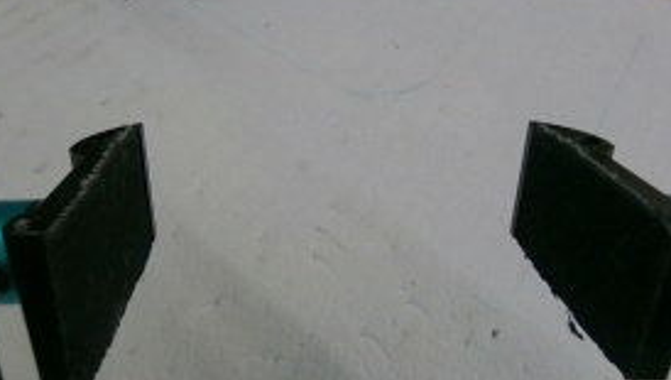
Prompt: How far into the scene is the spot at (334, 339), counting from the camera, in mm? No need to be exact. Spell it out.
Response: One hundred fifty-nine millimetres

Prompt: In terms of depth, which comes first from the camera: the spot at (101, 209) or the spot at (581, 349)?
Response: The spot at (101, 209)

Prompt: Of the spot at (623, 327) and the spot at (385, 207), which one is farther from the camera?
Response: The spot at (385, 207)

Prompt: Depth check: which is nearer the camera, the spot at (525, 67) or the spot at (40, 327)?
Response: The spot at (40, 327)

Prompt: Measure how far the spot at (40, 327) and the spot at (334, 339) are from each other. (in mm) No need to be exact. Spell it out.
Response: Ninety-eight millimetres

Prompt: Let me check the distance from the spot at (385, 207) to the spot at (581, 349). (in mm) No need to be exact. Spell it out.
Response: Seventy-six millimetres

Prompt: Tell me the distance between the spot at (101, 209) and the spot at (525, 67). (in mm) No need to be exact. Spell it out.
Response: Two hundred twenty millimetres

